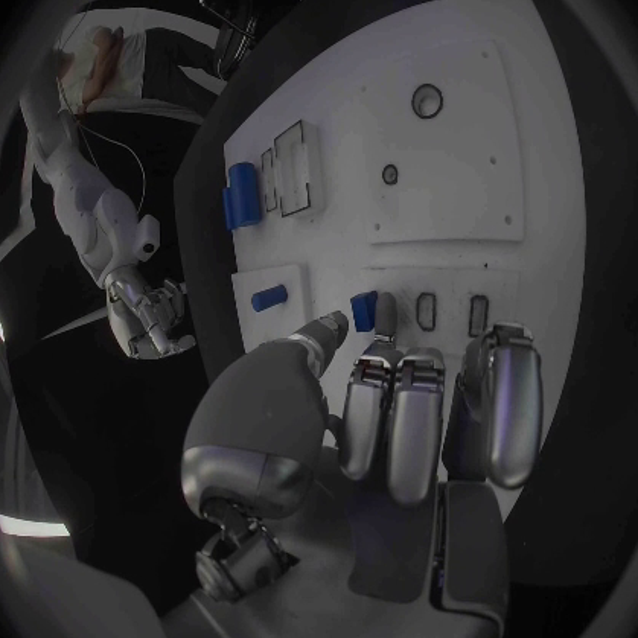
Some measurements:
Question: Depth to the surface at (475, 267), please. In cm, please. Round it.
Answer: 11 cm

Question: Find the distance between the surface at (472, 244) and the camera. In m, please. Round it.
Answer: 0.11 m

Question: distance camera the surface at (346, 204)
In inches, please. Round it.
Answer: 6 in

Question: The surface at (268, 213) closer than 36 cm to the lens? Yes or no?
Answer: yes

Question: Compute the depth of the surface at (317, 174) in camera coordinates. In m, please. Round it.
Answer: 0.16 m

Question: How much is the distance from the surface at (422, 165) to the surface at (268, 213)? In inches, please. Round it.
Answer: 6 in

